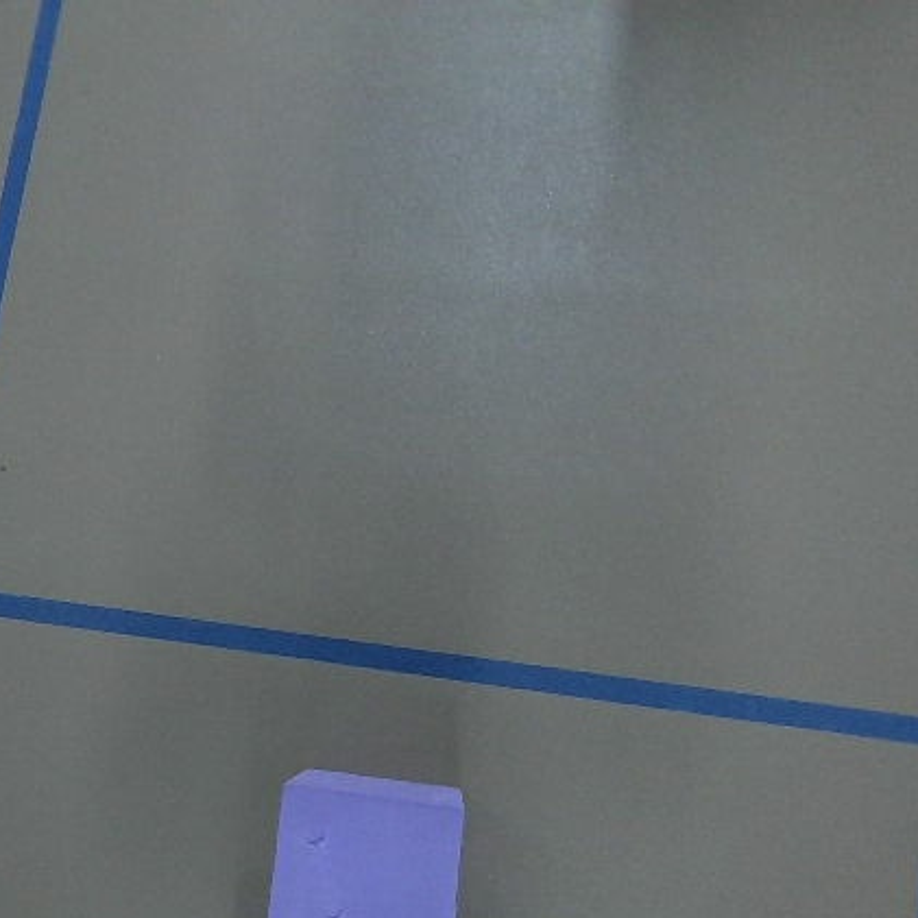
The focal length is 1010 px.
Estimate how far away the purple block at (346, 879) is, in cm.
33.1
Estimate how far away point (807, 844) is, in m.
0.37
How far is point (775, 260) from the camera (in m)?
0.41
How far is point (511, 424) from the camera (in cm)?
40.9
